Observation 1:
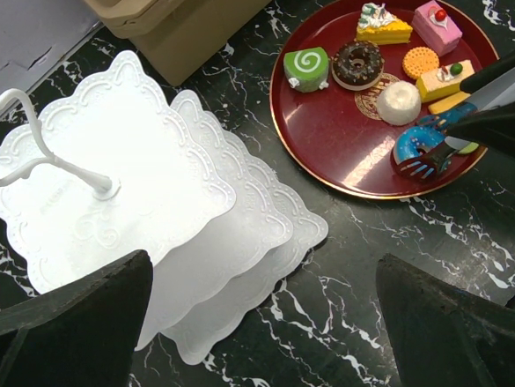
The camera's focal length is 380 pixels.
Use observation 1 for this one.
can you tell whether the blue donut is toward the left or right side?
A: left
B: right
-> B
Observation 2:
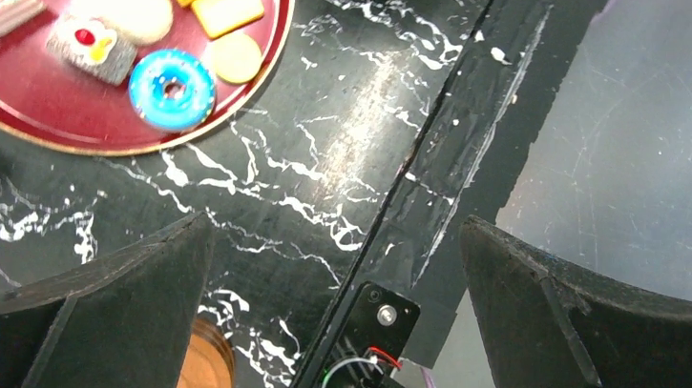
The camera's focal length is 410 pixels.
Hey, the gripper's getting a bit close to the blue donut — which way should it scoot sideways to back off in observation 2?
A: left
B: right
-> B
